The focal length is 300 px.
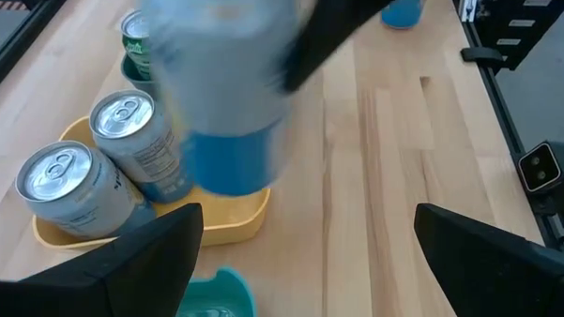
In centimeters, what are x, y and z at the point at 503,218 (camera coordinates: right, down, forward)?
(24.5, 6.6, 32.7)

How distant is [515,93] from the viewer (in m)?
0.465

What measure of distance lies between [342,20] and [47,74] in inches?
21.02

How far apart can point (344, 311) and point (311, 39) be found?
25.3 cm

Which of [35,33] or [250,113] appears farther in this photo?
[35,33]

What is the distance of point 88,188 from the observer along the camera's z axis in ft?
0.755

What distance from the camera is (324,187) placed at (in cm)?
35.6

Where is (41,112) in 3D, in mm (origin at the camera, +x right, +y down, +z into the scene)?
(-344, -66, 438)

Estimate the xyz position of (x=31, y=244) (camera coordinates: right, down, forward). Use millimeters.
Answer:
(-272, 93, 329)

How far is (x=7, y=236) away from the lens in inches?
13.18

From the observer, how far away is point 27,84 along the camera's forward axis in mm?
470

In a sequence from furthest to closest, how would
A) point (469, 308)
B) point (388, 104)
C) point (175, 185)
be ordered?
point (388, 104)
point (175, 185)
point (469, 308)

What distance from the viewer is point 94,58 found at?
1.644 feet

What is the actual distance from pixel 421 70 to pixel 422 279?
1.026ft

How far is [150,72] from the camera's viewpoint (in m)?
0.340

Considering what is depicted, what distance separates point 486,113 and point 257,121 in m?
0.410

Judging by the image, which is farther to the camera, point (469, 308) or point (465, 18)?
point (465, 18)

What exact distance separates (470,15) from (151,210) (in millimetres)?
615

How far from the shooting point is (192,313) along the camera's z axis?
28.1cm

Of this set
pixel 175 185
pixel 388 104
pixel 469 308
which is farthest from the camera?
pixel 388 104

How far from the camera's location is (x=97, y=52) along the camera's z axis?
1.669ft

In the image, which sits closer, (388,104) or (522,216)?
(522,216)

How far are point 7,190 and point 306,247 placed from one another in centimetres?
36.4
